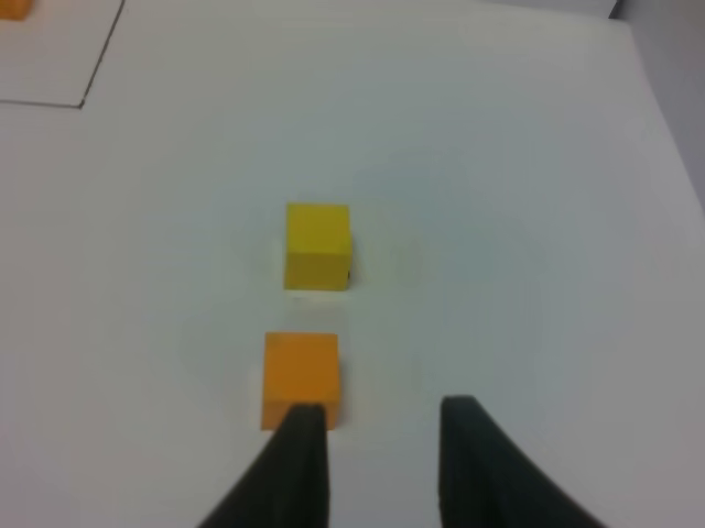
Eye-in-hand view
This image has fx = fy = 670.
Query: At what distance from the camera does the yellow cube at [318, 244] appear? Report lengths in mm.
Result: 406
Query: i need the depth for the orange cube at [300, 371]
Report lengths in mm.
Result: 355
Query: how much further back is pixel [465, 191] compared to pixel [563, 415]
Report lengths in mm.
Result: 109
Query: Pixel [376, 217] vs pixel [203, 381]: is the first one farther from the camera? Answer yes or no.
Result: yes
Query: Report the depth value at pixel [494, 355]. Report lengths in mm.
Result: 422
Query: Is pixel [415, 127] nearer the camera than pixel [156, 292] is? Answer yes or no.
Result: no
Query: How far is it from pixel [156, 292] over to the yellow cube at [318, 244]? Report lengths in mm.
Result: 104
